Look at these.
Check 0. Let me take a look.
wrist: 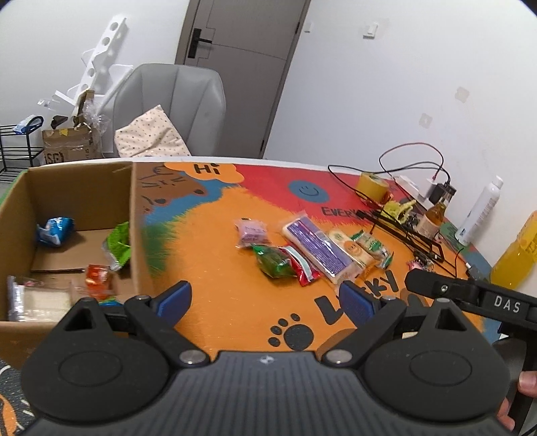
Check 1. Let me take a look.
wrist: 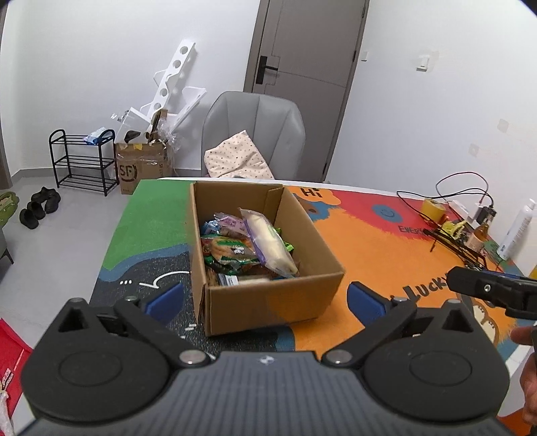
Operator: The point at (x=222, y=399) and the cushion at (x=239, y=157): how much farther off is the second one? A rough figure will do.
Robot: Approximately 1054 millimetres.
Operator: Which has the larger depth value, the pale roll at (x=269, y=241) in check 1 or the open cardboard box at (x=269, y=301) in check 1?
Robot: The pale roll is more distant.
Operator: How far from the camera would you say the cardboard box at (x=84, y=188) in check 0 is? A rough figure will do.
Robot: Estimated at 246 millimetres.
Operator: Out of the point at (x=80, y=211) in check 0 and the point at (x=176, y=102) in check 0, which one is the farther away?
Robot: The point at (x=176, y=102) in check 0 is further.
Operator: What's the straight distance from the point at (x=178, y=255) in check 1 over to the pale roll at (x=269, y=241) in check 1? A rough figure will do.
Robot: Looks like 152 millimetres.
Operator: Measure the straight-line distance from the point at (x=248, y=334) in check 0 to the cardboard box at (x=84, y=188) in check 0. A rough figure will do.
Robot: roughly 260 millimetres
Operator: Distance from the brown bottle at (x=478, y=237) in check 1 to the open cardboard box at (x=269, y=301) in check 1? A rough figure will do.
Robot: Roughly 672 millimetres in a straight line.
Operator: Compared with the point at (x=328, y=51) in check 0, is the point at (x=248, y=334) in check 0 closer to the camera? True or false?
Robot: true
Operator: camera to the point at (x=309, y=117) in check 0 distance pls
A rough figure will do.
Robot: It's about 1538 millimetres away.
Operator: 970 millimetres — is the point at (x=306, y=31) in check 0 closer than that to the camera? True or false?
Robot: false
